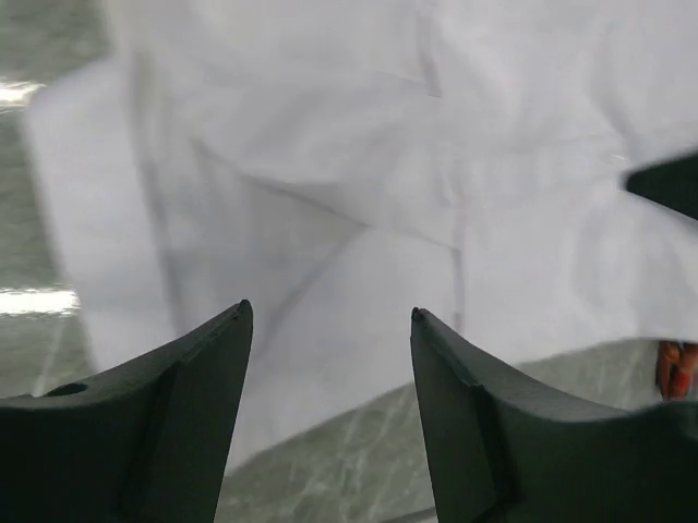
Checking pixel column 61, row 193 against pixel column 489, row 465, the one with less depth is pixel column 489, row 465.
The camera is separated from pixel column 469, row 377 by three inches.
Pixel column 697, row 381 and pixel column 59, row 266 differ in depth, and the closer of them is pixel column 59, row 266.
The distance separating pixel column 59, row 266 and pixel column 469, row 377 is roughly nine inches.
Pixel column 26, row 250 has a depth from the camera of eight inches.
